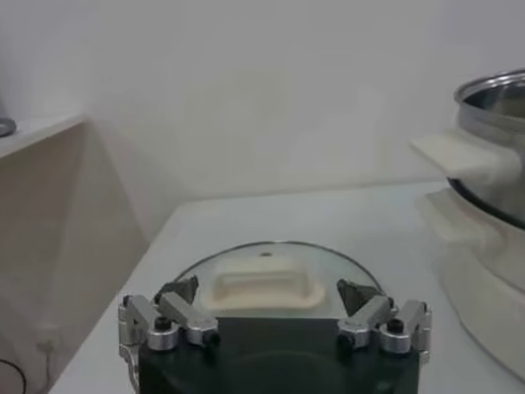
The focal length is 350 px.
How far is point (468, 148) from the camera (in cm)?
25.6
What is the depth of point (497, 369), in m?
0.306
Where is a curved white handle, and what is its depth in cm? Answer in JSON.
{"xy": [464, 156], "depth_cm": 24.9}
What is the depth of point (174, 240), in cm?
59.8
